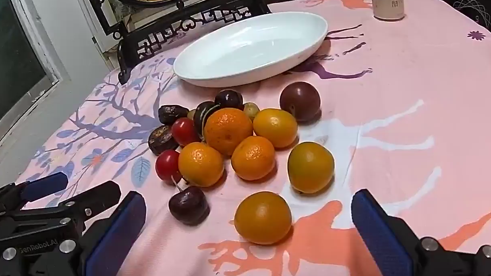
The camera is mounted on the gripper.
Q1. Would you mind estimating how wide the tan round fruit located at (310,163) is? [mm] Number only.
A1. 34

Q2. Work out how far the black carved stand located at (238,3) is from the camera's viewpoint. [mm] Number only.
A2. 552

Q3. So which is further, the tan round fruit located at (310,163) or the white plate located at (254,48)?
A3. white plate

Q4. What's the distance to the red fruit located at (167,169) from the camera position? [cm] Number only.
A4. 22

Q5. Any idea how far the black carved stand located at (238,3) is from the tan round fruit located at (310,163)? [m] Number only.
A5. 0.50

